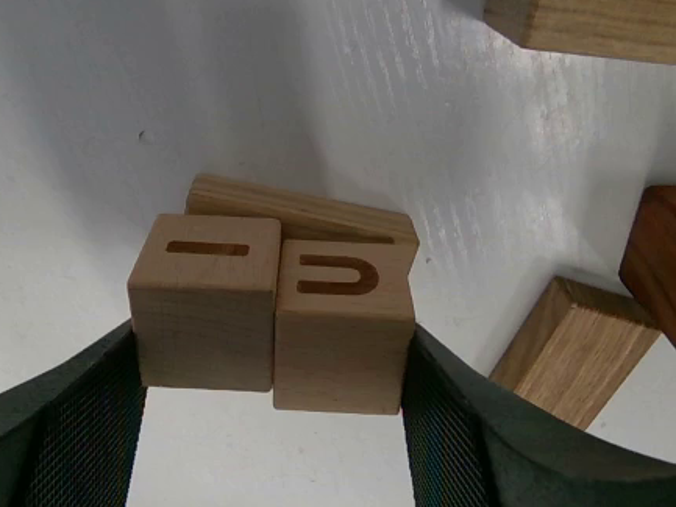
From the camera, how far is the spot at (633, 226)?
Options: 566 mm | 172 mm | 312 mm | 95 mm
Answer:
172 mm
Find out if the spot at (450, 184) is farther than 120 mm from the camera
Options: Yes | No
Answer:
Yes
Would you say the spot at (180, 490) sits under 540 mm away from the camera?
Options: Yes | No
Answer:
Yes
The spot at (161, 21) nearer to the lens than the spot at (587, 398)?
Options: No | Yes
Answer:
Yes
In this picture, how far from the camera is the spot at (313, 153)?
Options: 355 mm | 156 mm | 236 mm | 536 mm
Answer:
156 mm
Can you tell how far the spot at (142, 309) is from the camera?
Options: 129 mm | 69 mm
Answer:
129 mm
